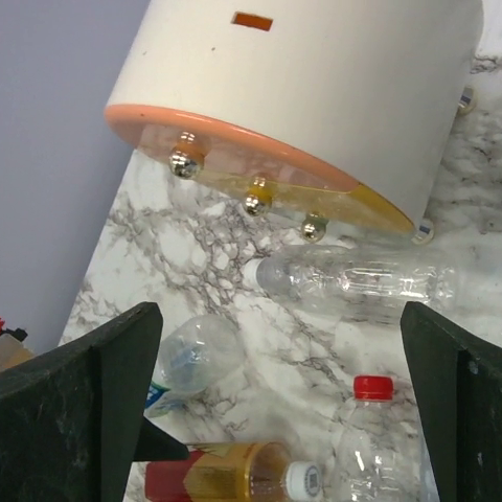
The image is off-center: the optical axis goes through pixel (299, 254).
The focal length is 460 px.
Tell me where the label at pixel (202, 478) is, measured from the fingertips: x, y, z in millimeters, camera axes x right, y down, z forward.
(-81, 185, 260)
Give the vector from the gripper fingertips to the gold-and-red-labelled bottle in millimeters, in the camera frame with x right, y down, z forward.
(-52, 172, 246)
